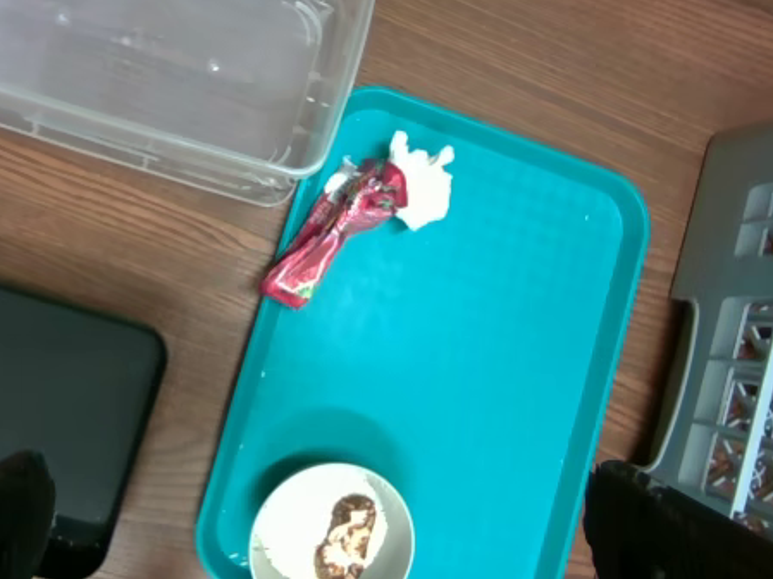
- Toward the wrapper at [329, 235] in the image: is the bowl at [333, 529] moved up or down?
= up
- Is the tissue at [424, 186] at a distance of more than 7.3 inches from the gripper's fingertips, in a straight line? Return a boolean.
= true
